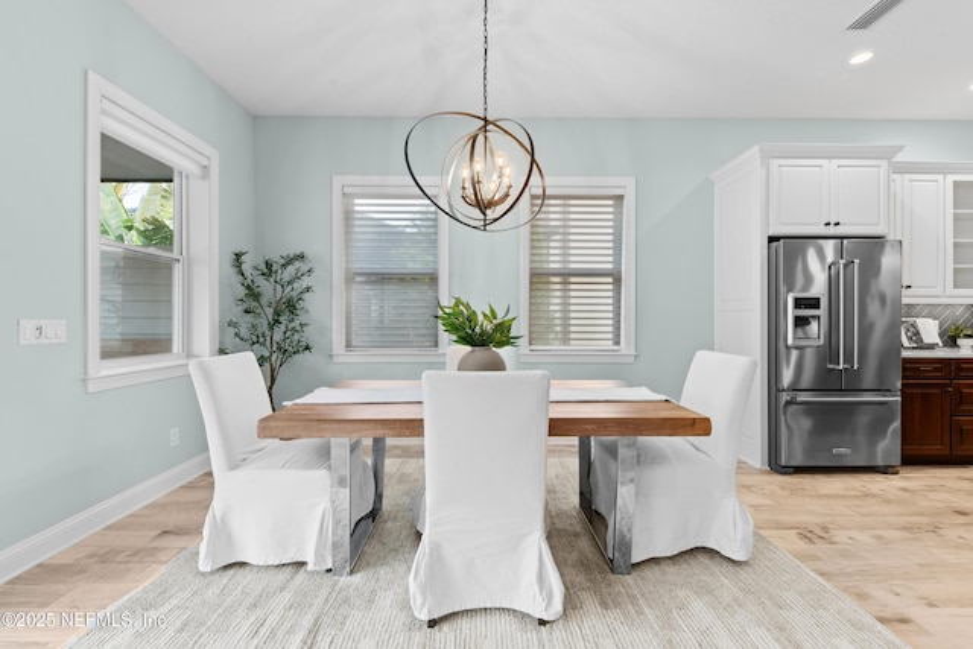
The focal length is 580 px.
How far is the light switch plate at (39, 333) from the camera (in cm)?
257.2
